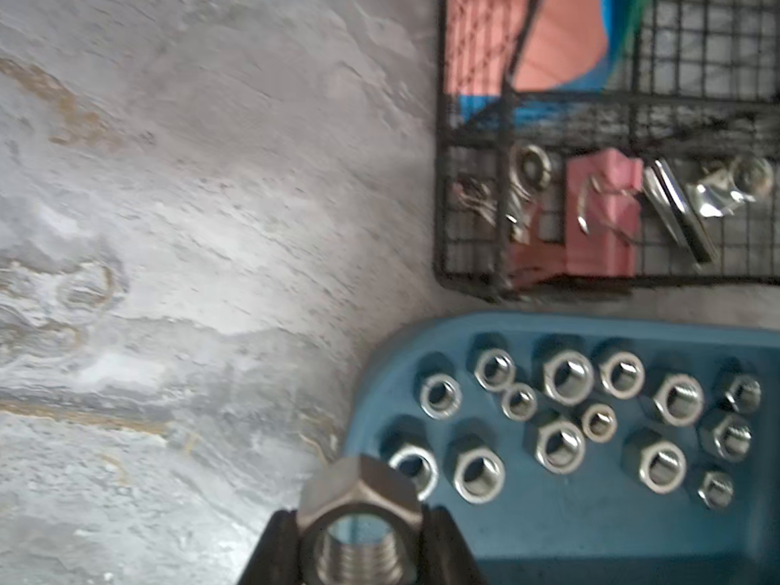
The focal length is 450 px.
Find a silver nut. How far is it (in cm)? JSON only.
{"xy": [726, 430], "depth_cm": 22.8}
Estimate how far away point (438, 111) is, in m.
0.202
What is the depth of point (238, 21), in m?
0.191
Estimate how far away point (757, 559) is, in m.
0.233
